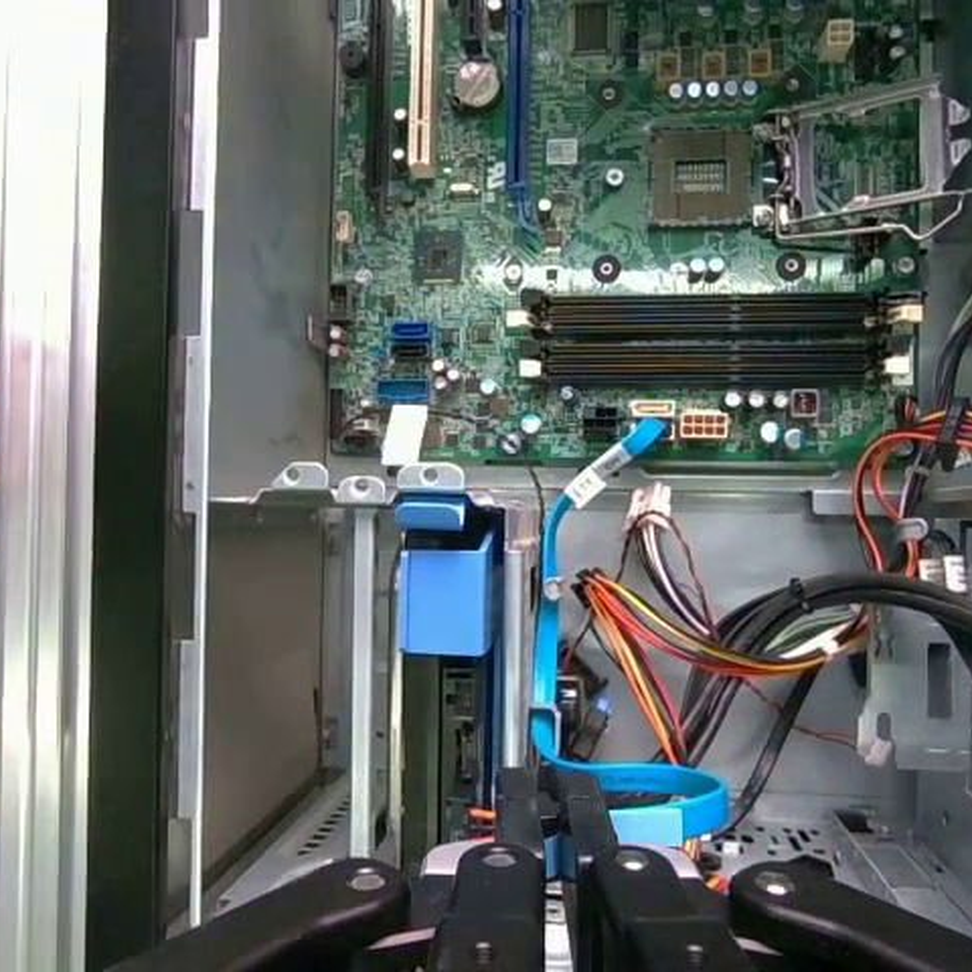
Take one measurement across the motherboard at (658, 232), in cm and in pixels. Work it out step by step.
Actual size ≈ 24.0 cm
Edges: (333, 232), (924, 232)
Size in the image = 924 - 333 = 591 px
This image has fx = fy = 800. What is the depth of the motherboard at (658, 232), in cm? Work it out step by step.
Depth = focal length * actual size / size in the image = 800 * 24.0 / 591 = 32.5 cm
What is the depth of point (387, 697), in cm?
21.0
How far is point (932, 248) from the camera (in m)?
0.33
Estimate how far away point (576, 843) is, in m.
0.12
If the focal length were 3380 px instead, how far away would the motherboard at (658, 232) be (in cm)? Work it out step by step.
Depth = focal length * actual size / size in the image = 3380 * 24.0 / 591 = 137.3 cm
